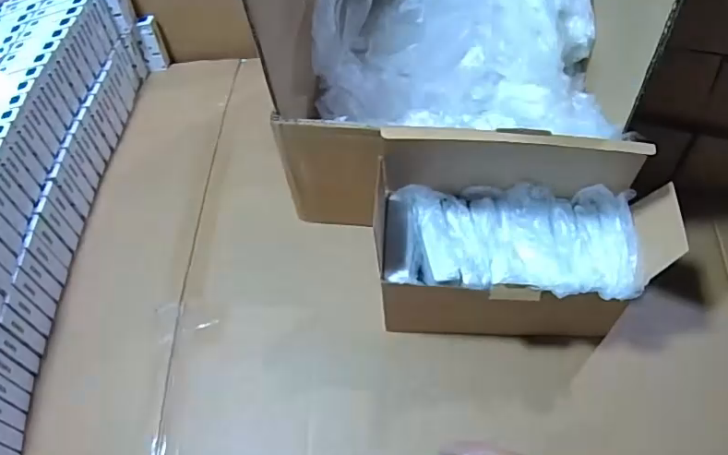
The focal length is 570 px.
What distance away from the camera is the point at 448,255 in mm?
455

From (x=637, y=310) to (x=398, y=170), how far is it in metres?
0.277

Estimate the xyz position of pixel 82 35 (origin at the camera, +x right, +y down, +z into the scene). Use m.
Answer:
(-0.344, -0.249, 0.615)

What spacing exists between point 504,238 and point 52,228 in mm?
478

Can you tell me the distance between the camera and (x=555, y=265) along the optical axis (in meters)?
0.446

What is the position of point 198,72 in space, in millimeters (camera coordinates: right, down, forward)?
(-230, -223, 757)

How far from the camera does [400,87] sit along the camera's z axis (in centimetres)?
54.1

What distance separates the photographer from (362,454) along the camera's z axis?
470mm

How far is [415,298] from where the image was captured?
1.646ft

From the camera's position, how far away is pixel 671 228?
16.38 inches

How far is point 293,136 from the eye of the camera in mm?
496

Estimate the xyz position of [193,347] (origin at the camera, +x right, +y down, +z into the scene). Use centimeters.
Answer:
(-17.2, 11.6, 54.7)

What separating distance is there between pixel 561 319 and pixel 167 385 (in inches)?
15.33

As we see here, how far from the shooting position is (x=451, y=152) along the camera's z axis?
462mm

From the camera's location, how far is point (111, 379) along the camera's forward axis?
533 mm
